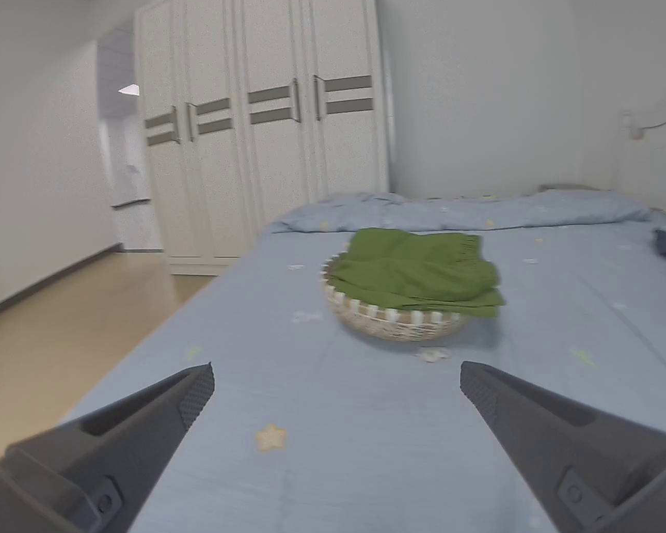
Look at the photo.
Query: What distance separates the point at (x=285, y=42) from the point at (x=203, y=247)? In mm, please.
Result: I'd say 1365 mm.
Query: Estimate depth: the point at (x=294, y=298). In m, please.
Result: Its depth is about 0.559 m.
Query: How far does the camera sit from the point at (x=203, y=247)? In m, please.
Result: Maybe 1.707 m.
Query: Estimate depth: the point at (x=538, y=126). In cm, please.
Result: Around 148.3 cm.
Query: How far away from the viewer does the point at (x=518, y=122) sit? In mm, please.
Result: Around 1506 mm.
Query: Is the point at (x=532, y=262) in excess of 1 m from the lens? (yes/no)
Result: no
